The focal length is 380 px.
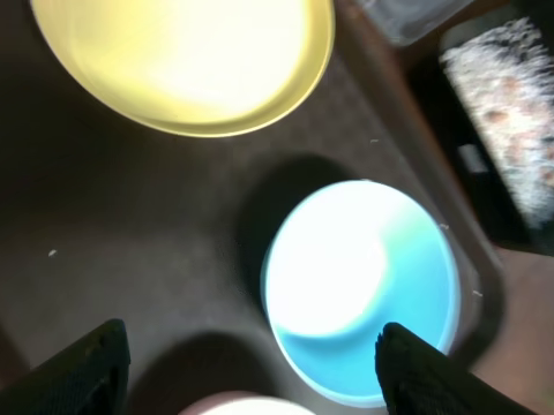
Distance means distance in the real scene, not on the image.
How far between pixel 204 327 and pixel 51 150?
13.4cm

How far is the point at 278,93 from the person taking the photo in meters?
0.25

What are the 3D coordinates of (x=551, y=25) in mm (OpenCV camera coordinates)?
(260, -173, 371)

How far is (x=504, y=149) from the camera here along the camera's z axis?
1.068ft

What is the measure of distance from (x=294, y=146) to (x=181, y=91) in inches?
3.24

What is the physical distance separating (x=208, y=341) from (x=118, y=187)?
105 mm

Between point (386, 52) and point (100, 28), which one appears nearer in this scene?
point (100, 28)

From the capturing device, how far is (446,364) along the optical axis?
0.07 meters

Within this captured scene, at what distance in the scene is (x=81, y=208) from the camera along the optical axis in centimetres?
20.4

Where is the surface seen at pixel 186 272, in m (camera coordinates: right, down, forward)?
(-0.054, 0.039, 0.220)

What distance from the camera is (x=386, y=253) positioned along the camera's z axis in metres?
0.26

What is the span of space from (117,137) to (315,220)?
13.3cm

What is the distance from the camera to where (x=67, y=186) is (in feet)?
0.67

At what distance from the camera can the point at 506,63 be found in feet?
1.12

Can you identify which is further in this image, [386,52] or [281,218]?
[386,52]

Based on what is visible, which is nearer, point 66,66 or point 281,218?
point 66,66

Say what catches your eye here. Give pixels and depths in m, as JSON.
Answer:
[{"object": "blue bowl", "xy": [361, 287], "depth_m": 0.258}, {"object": "yellow plate", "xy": [184, 58], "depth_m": 0.236}]

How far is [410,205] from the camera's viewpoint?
0.742 ft
